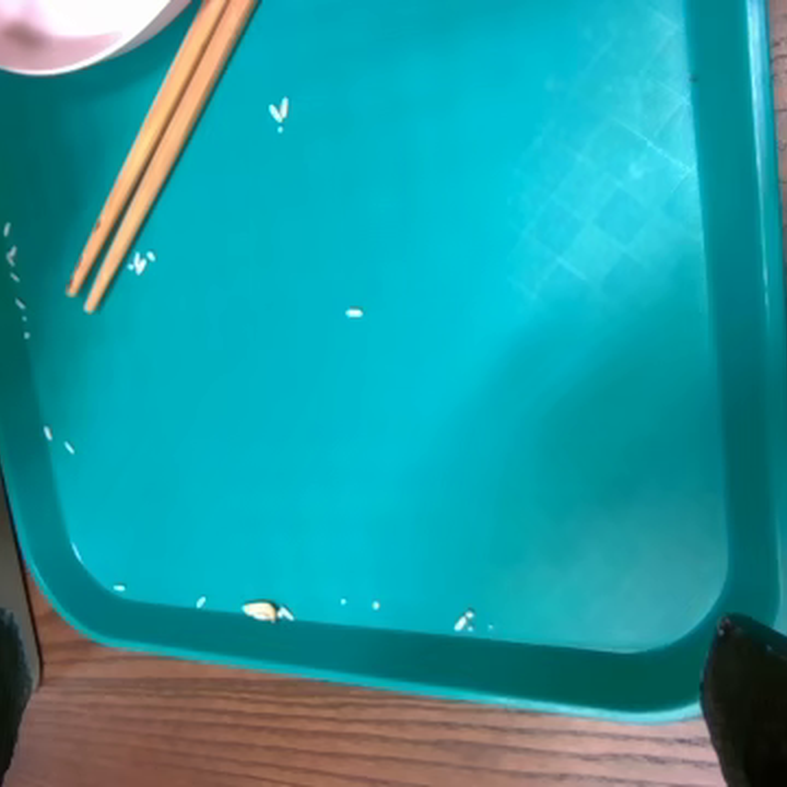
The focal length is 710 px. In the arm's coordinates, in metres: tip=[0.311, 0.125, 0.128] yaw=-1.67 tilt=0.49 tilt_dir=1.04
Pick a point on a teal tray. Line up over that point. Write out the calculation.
Teal tray: at (495, 449)
Going straight down, the gripper lands at: (556, 417)
Error right in the picture: about -0.019 m
Error up in the picture: about -0.013 m
Picture right, in the arm's axes = (cos(yaw), sin(yaw)) = (cos(-1.67), sin(-1.67)) = (-0.099, -0.995)
Picture up, in the arm's axes = (-sin(yaw), cos(yaw)) = (0.995, -0.099)
Move = error right * picture right + error up * picture up = -0.019 * (-0.099, -0.995) + (-0.013) * (0.995, -0.099) = (-0.011, 0.020) m
New position = tip + move = (0.311, 0.125) + (-0.011, 0.020) = (0.300, 0.145) m
Distance to move = sqrt((-0.011)^2 + 0.020^2) = 0.023 m
Already lined up (within 0.02 m)? 0.023 >= 0.02, so no
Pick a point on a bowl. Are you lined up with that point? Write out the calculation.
Bowl: at (33, 36)
Going straight down, the gripper lands at: (556, 417)
Error right in the picture: about -0.194 m
Error up in the picture: about 0.122 m
Picture right, in the arm's axes = (cos(yaw), sin(yaw)) = (cos(-1.67), sin(-1.67)) = (-0.099, -0.995)
Picture up, in the arm's axes = (-sin(yaw), cos(yaw)) = (0.995, -0.099)
Move = error right * picture right + error up * picture up = -0.194 * (-0.099, -0.995) + 0.122 * (0.995, -0.099) = (0.141, 0.181) m
New position = tip + move = (0.311, 0.125) + (0.141, 0.181) = (0.452, 0.306) m
Distance to move = sqrt(0.141^2 + 0.181^2) = 0.229 m
Lined up (within 0.02 m)? 0.229 >= 0.02, so no
